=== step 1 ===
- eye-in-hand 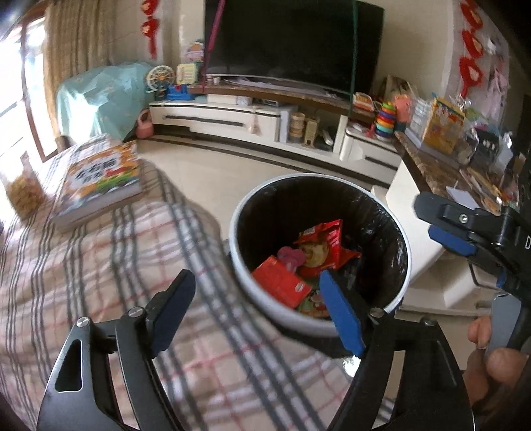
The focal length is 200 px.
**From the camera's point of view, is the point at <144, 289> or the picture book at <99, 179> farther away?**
the picture book at <99, 179>

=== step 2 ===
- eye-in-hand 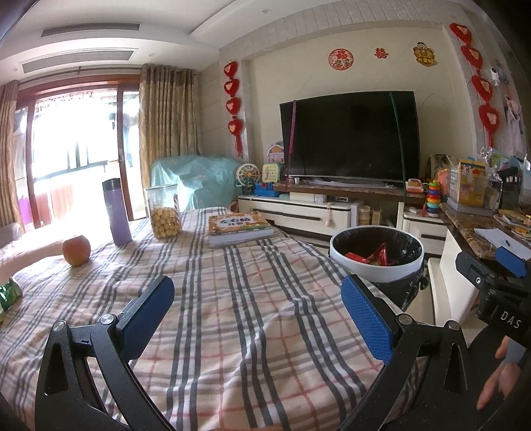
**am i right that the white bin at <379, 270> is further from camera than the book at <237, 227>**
nope

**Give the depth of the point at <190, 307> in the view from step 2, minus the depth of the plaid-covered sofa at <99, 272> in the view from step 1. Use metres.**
0.103 m

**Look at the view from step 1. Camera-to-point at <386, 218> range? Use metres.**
0.223 m

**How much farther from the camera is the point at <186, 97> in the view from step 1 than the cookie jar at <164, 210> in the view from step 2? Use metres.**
0.781 m

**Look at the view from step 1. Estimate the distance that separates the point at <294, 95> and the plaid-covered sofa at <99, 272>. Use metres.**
1.260 m

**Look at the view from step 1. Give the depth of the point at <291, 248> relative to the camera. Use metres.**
0.265 m

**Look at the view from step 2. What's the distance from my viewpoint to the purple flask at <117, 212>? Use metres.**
0.494 m

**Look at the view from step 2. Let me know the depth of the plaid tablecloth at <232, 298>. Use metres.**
0.279 m

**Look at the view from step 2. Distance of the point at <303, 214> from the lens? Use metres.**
1.651 m

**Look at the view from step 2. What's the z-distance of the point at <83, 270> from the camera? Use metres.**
0.346 m

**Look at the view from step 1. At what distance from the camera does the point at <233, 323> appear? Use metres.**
0.143 m

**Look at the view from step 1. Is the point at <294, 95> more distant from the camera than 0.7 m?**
yep

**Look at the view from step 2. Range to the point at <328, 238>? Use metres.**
1.554 m

